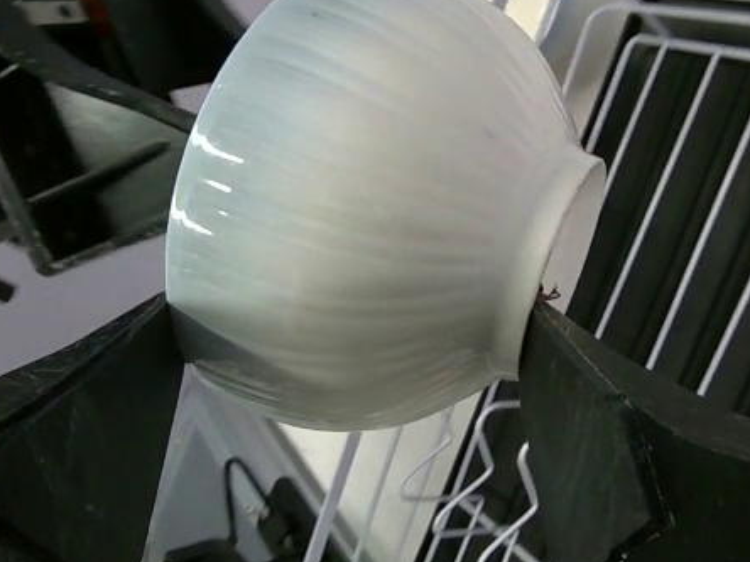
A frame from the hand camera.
Ignore everything else; how wide is the white bowl seen at 387,178?
A: 7.2 centimeters
B: 22.9 centimeters
C: 4.0 centimeters
D: 12.8 centimeters
Answer: A
Calculate the distance from the rack seen at 740,113 to the white bowl seen at 387,178.
A: 47.0 centimeters
B: 28.2 centimeters
Answer: B
Of the two, the rack and the white bowl seen at 387,178, which is closest to the camera?
A: the rack
B: the white bowl
Answer: B
